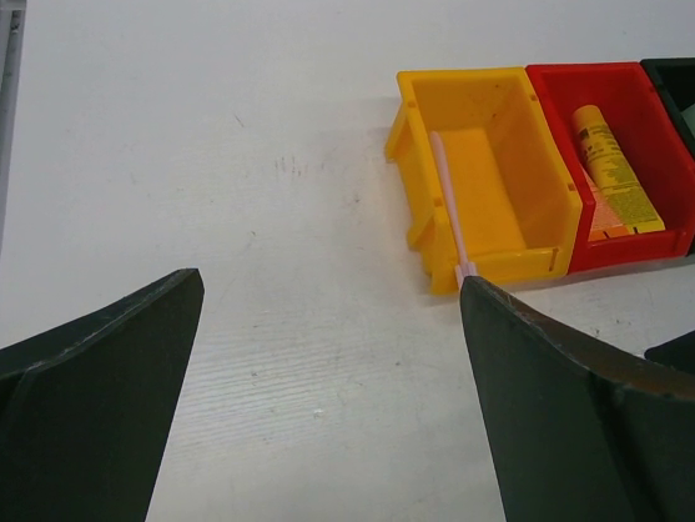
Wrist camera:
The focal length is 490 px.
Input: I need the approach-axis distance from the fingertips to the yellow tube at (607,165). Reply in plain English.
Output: About 0.250 m, forward only.
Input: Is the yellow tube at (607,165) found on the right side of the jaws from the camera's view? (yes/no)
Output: yes
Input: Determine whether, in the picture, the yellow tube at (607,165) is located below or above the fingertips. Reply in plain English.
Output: In the picture, the yellow tube at (607,165) is above the fingertips.
